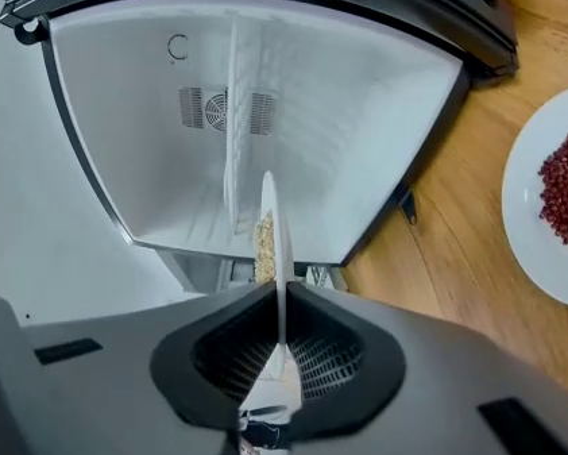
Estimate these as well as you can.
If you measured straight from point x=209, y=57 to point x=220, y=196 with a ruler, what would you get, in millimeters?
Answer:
Just about 288 millimeters.
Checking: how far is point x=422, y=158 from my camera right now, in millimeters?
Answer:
Around 210 millimeters.
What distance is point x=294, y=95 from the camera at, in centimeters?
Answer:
Estimated at 33.1 centimeters.
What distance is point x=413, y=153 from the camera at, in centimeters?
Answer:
That's 20.5 centimeters.
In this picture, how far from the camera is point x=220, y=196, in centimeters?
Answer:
Maybe 45.0 centimeters.
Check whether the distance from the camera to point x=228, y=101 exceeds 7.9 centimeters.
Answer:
yes
